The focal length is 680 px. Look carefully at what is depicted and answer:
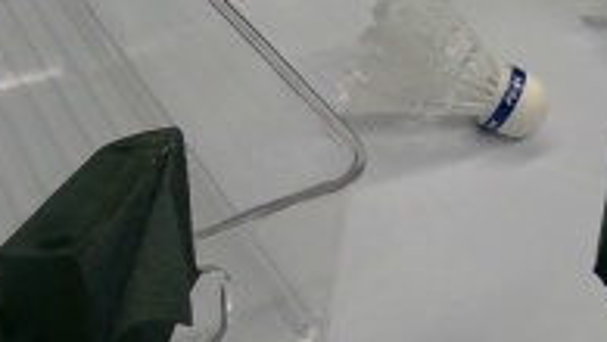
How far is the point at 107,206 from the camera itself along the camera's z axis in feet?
0.291

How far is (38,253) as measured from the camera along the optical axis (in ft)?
0.254

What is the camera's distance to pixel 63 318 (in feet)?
0.260

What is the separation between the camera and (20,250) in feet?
0.256
